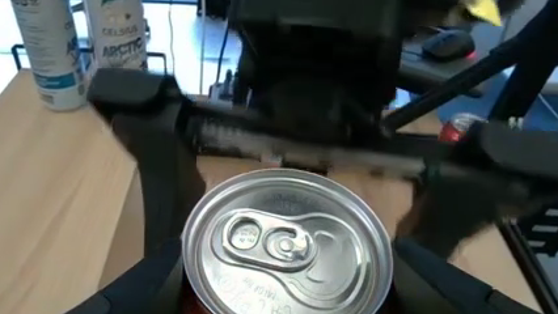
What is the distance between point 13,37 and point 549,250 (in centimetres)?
301.1

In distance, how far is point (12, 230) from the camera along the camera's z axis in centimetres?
34.3

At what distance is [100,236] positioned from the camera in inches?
13.90

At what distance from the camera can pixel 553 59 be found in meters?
0.594

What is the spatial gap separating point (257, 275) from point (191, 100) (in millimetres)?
98

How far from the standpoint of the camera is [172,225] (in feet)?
0.531

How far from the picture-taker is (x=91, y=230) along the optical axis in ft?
1.169

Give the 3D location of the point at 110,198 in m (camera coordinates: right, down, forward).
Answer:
(-0.161, 0.039, 0.388)

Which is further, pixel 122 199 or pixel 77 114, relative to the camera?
pixel 77 114

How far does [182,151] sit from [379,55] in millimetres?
81

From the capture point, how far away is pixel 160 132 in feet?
0.523

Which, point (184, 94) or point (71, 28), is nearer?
point (184, 94)

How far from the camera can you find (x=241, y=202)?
116 millimetres

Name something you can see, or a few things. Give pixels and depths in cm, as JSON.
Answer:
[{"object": "red can", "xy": [287, 289], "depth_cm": 9.9}]

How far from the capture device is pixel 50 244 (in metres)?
0.339

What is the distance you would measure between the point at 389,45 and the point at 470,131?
0.161 ft

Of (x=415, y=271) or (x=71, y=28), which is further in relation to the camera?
(x=71, y=28)

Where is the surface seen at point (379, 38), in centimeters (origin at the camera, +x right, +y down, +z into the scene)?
(2.8, -3.3, 12.6)
